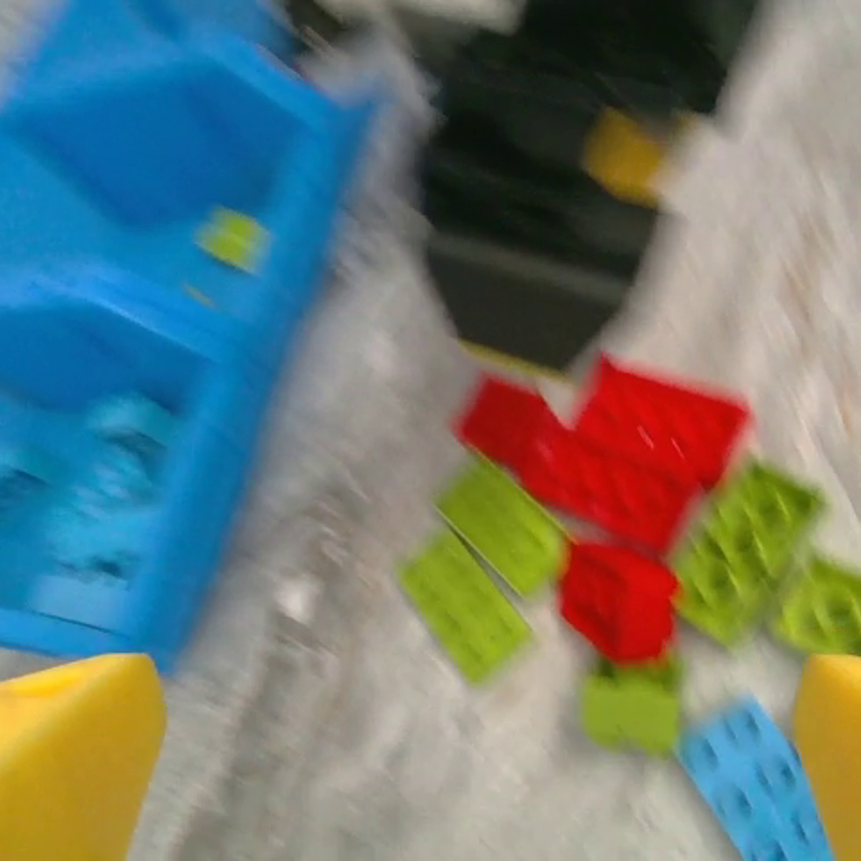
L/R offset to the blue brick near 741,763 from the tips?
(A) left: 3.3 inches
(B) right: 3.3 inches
(B)
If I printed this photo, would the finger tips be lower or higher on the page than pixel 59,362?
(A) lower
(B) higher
(A)
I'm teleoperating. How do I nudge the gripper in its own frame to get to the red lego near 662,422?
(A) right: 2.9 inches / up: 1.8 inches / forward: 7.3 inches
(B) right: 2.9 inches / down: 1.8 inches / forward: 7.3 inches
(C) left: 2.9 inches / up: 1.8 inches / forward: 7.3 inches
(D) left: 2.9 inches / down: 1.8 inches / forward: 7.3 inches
(B)
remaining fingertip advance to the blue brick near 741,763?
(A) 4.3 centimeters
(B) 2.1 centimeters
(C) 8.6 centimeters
(C)
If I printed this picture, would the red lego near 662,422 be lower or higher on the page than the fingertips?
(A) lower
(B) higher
(B)
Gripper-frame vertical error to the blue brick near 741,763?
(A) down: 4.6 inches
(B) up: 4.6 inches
(A)
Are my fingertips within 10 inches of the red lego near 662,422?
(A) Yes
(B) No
(A)
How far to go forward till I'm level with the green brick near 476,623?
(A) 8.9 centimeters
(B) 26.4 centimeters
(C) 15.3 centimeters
(C)
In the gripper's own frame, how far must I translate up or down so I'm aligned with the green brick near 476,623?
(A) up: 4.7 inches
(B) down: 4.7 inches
(B)
